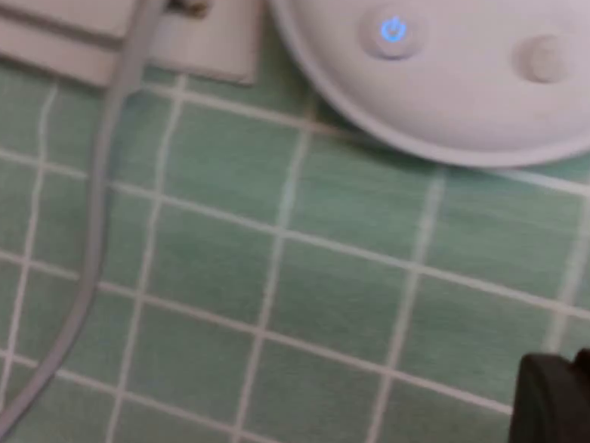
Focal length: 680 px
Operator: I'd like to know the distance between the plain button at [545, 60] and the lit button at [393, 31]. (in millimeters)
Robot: About 42 mm, straight-line.
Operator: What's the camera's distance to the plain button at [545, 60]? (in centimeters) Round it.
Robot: I'd estimate 19 cm.
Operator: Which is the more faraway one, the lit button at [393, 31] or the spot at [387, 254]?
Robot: Farther: the spot at [387, 254]
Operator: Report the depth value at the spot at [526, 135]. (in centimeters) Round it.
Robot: I'd say 19 cm.
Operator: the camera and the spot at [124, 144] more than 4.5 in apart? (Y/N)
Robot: Y
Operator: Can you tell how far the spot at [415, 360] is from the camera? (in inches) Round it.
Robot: Approximately 9 in.
